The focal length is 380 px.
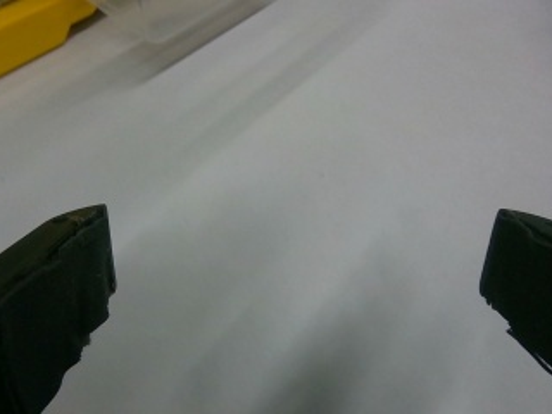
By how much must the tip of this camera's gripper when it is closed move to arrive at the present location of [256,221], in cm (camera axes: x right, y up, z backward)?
(-1.4, 0.1, -5.0)

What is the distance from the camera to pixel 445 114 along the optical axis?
0.679ft

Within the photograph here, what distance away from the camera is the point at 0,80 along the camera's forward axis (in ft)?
0.647

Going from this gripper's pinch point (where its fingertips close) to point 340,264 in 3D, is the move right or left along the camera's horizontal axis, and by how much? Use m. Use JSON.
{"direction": "right", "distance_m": 0.021}

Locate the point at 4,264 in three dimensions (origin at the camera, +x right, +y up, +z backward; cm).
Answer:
(-4.5, -1.0, -6.0)

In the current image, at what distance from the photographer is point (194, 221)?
161 mm

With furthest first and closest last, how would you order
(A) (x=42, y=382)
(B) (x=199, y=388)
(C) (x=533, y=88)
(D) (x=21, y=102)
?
1. (C) (x=533, y=88)
2. (D) (x=21, y=102)
3. (B) (x=199, y=388)
4. (A) (x=42, y=382)

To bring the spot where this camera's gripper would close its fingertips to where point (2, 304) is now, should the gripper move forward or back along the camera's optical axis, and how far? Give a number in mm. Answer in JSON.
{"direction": "back", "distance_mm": 60}

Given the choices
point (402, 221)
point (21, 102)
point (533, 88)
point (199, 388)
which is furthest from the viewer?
point (533, 88)

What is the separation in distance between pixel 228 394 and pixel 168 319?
0.034 metres

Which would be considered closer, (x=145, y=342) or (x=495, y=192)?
(x=145, y=342)

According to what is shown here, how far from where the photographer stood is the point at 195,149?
18.2 centimetres

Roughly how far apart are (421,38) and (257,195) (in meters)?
0.161

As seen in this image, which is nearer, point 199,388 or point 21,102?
point 199,388

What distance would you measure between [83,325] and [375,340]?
0.343 feet

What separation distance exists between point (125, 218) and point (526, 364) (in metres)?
0.167

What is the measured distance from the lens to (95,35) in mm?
223

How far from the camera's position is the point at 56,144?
0.177m

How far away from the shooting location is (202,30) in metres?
0.231

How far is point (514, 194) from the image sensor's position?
182mm

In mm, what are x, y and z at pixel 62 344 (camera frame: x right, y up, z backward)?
(-39, -25, -66)

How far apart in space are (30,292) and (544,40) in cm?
31.2

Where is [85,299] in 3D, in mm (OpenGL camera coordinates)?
(-38, -19, -73)

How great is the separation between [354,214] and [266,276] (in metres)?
0.049

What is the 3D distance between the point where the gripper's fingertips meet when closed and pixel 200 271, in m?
0.054

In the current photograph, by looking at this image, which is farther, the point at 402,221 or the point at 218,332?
the point at 402,221

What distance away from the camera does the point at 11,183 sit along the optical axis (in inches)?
6.46
